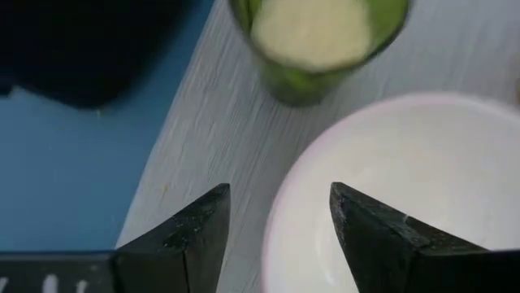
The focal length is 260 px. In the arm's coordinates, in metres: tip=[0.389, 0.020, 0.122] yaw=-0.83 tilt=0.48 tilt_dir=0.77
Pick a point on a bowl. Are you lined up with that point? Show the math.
Bowl: pixel (421, 150)
Spot straight below the gripper: (282, 191)
Error right in the image ~ 0.103 m
Error up in the image ~ 0.028 m
Image right, in the arm's axes = (cos(yaw), sin(yaw)) = (cos(-0.83), sin(-0.83)) = (0.675, -0.738)
Image up, in the arm's axes = (-sin(yaw), cos(yaw)) = (0.738, 0.675)
Move = error right * image right + error up * image up = 0.103 * (0.675, -0.738) + 0.028 * (0.738, 0.675) = (0.090, -0.057) m
New position = tip + move = (0.389, 0.020) + (0.090, -0.057) = (0.479, -0.037) m
Length of the move = sqrt(0.090**2 + (-0.057)**2) = 0.107 m
Lined up (within 0.02 m)? 0.107 >= 0.02, so no
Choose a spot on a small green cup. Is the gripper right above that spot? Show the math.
Small green cup: pixel (298, 85)
Spot straight below the gripper: (282, 191)
Error right in the image ~ 0.010 m
Error up in the image ~ 0.063 m
Image right, in the arm's axes = (cos(yaw), sin(yaw)) = (cos(-0.83), sin(-0.83)) = (0.675, -0.738)
Image up, in the arm's axes = (-sin(yaw), cos(yaw)) = (0.738, 0.675)
Move = error right * image right + error up * image up = 0.010 * (0.675, -0.738) + 0.063 * (0.738, 0.675) = (0.053, 0.035) m
New position = tip + move = (0.389, 0.020) + (0.053, 0.035) = (0.442, 0.055) m
Length of the move = sqrt(0.053**2 + 0.035**2) = 0.064 m
Lined up (within 0.02 m)? 0.064 >= 0.02, so no
